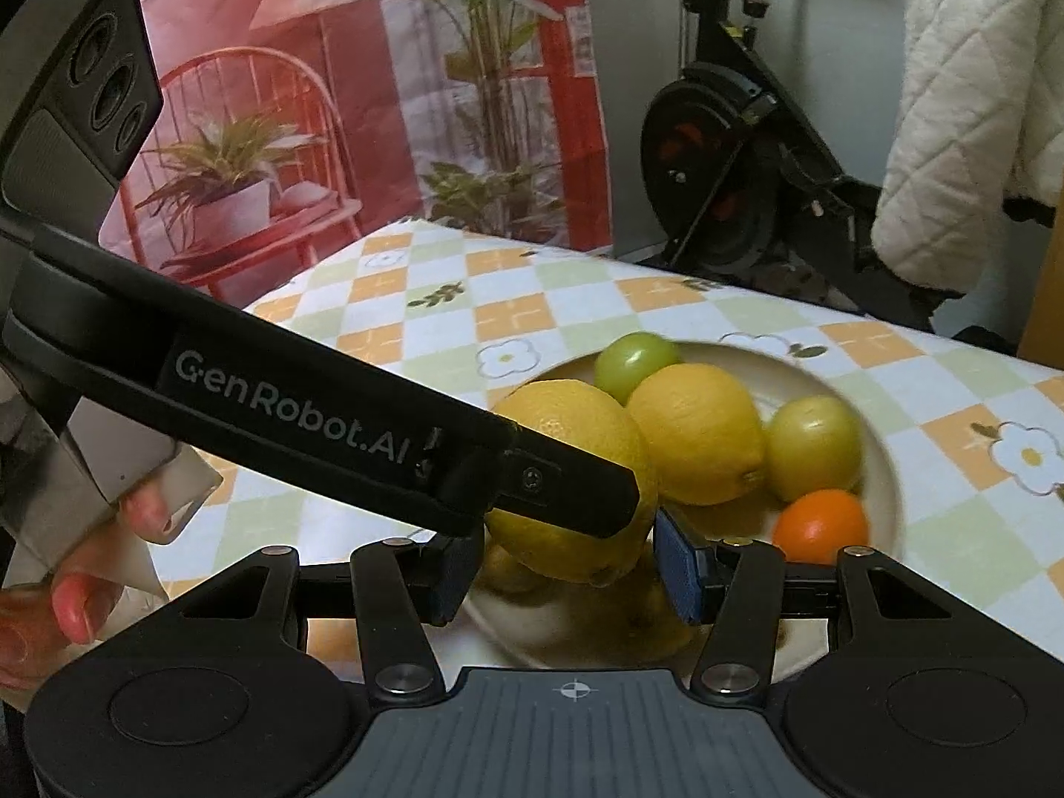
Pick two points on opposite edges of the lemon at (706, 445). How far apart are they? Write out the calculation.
Actual size: about 6.0 cm
Edges: (672, 365), (730, 500)
Size in pixels = sqrt((730 - 672)^2 + (500 - 365)^2) = 147 px
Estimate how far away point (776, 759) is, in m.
0.043
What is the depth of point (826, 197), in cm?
71.3
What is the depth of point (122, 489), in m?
0.095
